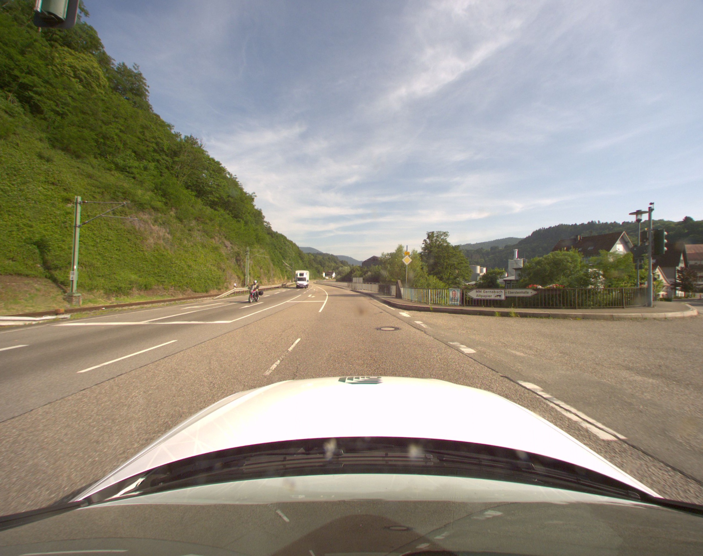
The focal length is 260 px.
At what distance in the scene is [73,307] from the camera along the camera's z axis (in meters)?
18.2

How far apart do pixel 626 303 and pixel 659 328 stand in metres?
4.48

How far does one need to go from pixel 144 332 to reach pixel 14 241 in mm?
21861

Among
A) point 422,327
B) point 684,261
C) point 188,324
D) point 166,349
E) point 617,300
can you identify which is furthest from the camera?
point 684,261

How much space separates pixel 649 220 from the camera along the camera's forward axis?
12.3 meters

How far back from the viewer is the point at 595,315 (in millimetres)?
10061

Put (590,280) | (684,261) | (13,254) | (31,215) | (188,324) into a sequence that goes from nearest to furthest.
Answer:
(188,324)
(13,254)
(31,215)
(590,280)
(684,261)

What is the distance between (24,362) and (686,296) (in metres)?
119

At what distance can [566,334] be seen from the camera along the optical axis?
7.53 m

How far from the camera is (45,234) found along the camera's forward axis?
2140 centimetres

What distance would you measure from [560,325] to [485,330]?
9.72 ft

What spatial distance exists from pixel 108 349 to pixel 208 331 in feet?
8.09

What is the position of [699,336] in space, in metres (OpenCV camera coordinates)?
(9.11, 1.58, 6.98)

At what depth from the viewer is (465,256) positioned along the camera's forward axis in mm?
77620

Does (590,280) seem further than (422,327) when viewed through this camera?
Yes

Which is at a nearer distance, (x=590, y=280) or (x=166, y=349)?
(x=166, y=349)

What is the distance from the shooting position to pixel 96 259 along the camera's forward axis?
2422cm

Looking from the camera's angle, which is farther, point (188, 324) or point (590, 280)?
point (590, 280)

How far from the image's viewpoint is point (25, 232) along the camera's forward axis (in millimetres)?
20775

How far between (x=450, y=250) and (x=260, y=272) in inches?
2017

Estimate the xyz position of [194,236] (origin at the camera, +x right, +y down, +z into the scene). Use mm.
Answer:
(-25714, -6241, 41649)

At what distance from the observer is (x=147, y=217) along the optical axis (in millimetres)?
34366

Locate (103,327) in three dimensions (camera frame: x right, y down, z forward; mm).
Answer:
(-9122, 1827, 9479)
